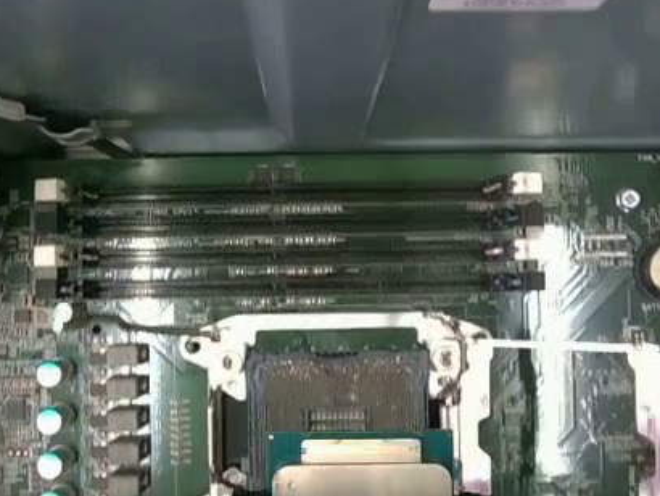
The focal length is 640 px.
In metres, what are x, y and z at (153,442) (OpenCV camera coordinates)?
(-0.058, 0.064, 0.207)

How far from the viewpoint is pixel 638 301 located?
21.6cm

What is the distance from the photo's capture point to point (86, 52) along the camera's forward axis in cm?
13.2

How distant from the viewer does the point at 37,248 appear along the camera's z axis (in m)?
0.193

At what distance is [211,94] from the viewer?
16.1 cm

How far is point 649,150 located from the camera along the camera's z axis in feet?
0.714

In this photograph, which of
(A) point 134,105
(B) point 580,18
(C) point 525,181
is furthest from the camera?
(C) point 525,181

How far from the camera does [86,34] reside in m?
0.123

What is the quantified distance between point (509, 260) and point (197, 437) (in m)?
0.117

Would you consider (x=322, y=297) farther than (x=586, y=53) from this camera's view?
Yes

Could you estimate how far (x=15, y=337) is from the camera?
208mm

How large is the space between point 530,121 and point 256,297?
10.1 cm

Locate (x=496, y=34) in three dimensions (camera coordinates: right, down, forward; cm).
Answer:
(3.3, -4.2, 12.6)

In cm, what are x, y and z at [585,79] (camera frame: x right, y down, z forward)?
(6.1, -4.0, 15.3)

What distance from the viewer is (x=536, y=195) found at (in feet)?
0.665

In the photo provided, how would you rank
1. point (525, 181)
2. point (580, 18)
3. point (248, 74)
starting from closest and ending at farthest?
point (580, 18), point (248, 74), point (525, 181)

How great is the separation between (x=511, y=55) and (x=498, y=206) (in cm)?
7.9

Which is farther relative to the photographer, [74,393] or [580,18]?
[74,393]

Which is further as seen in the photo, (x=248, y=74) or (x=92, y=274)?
(x=92, y=274)

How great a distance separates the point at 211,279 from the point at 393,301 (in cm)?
6.1

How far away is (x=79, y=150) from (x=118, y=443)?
9.5 centimetres

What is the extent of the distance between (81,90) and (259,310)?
0.088 meters

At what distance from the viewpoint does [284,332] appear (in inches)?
8.26
